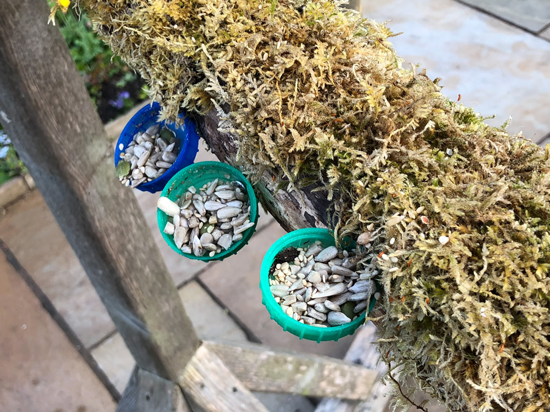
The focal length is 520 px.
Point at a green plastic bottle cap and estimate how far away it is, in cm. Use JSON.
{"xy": [275, 307], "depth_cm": 17.8}
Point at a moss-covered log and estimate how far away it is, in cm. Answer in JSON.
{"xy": [268, 184], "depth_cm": 19.9}
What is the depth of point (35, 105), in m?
0.166
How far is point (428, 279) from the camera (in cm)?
16.1
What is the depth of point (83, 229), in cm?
18.9
